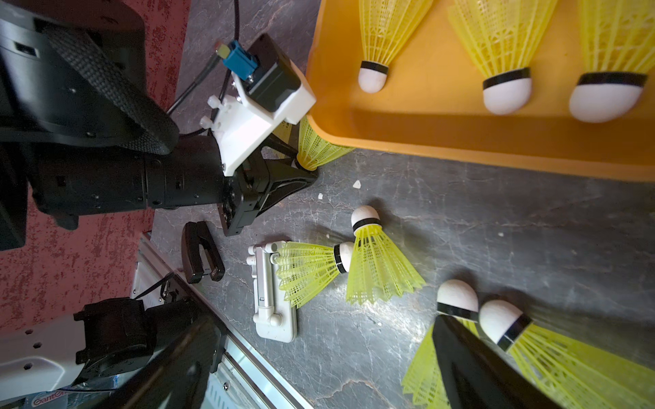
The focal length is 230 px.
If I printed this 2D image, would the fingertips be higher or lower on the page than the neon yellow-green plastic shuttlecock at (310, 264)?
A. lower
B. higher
A
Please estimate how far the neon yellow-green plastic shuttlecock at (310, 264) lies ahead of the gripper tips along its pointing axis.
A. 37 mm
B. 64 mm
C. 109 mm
C
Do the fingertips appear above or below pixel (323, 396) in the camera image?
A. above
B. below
A
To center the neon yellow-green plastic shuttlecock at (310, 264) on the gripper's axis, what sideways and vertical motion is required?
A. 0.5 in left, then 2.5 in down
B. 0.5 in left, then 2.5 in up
A
